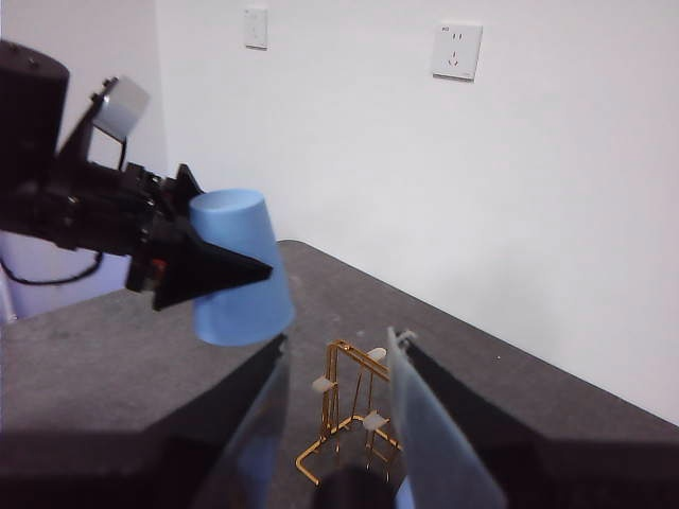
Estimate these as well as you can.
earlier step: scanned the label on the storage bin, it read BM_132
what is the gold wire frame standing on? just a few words on the dark grey surface
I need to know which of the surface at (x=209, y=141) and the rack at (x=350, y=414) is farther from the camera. The surface at (x=209, y=141).
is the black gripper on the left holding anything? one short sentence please yes, it's holding a light blue cup.
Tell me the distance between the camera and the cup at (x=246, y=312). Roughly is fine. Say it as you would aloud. Thirty-six centimetres.
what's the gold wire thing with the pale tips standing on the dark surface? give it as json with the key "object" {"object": "rack"}
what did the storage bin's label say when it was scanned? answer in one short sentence the label read BM_132.
